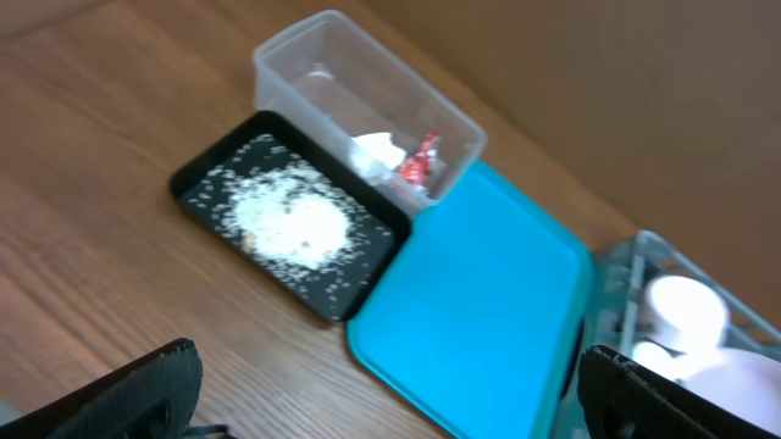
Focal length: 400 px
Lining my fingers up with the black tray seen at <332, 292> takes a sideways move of 76 millimetres to the left.
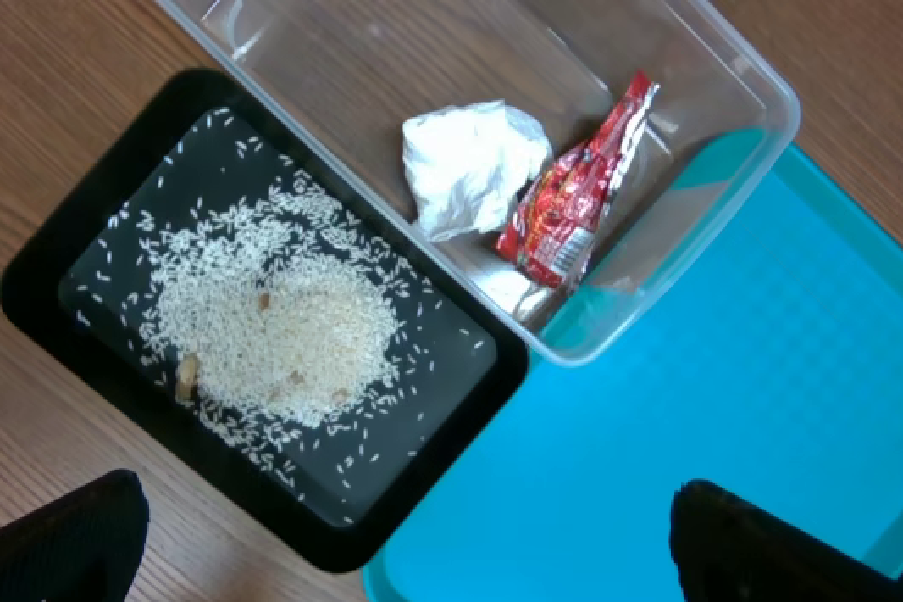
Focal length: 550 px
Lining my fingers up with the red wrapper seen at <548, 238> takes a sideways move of 83 millimetres to the right.
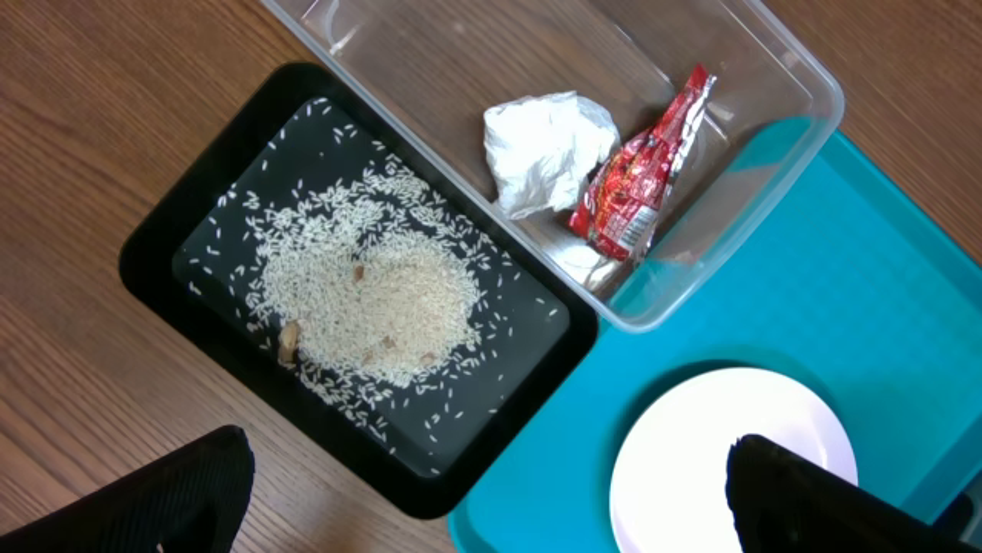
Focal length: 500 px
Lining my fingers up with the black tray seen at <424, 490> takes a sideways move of 49 millimetres to the left.
